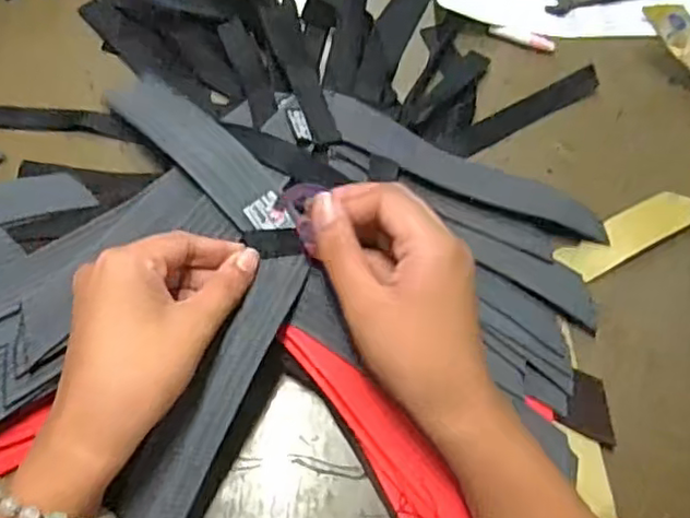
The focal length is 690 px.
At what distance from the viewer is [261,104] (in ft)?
1.34

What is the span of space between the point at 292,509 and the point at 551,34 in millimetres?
354

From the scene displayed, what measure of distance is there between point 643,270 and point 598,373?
2.76 inches

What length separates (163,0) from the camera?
0.48 meters

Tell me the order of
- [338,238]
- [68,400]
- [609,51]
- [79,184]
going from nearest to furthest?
[68,400] → [338,238] → [79,184] → [609,51]

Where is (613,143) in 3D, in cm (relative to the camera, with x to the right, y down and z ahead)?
(17.0, -7.3, 45.6)

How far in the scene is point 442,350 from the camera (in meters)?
0.31

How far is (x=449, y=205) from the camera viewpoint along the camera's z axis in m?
0.41

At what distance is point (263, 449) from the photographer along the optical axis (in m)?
0.37

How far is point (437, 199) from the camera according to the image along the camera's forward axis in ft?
1.35

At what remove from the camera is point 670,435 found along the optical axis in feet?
1.25

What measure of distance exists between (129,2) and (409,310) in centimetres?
32.3

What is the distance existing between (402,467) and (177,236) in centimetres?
16.3

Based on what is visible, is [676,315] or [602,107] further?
[602,107]

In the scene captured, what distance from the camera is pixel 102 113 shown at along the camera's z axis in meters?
0.46

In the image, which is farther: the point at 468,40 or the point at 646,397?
the point at 468,40

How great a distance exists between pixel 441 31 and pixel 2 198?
0.31 metres

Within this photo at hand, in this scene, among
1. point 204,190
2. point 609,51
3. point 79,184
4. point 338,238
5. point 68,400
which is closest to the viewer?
point 68,400

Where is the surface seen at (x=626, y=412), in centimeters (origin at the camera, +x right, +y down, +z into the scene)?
(15.2, 8.3, 38.2)

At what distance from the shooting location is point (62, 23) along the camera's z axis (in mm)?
481

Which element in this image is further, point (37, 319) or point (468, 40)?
point (468, 40)

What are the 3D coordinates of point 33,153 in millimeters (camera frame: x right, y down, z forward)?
(-201, -68, 440)

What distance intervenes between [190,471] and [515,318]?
198 millimetres
